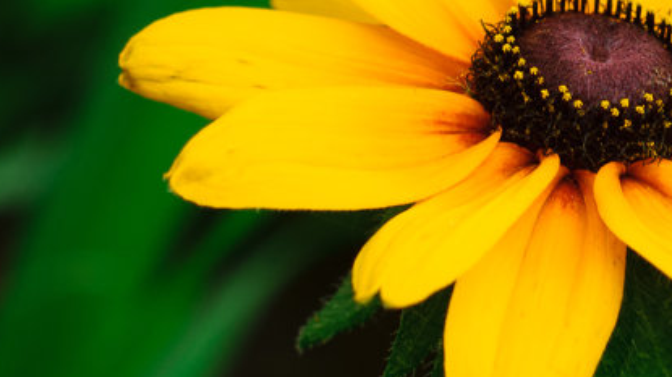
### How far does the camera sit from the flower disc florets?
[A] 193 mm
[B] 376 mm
A

